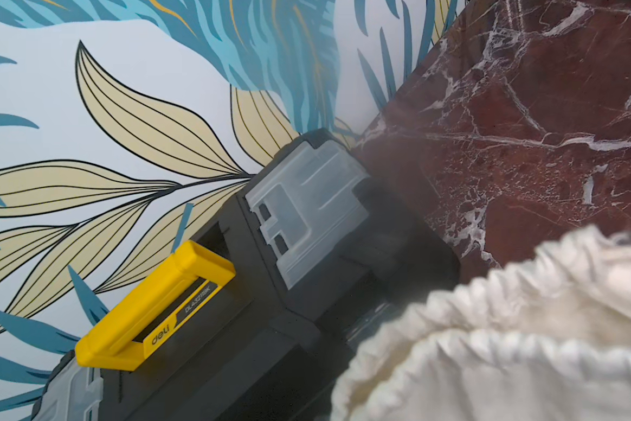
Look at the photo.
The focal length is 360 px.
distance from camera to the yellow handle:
29 cm
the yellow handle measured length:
13 cm
